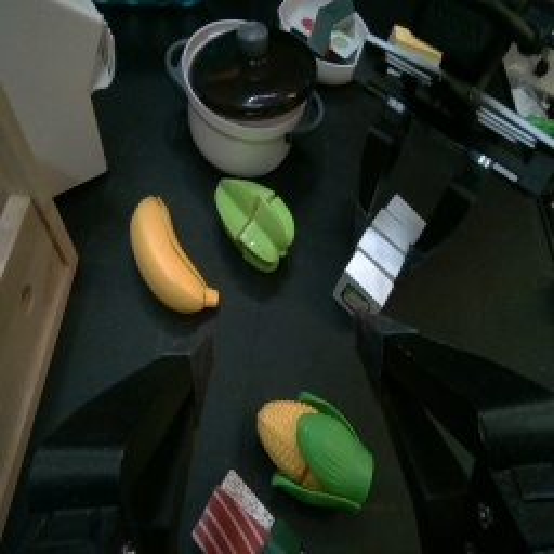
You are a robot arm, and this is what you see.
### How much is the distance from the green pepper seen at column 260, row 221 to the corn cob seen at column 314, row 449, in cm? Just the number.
14.5

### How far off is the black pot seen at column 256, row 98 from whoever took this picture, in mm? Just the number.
295

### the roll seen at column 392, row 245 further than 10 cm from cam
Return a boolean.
True

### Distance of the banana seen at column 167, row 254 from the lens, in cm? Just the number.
26.7

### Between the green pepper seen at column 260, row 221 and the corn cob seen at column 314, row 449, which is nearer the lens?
corn cob

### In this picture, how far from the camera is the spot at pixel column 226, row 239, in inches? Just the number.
12.6

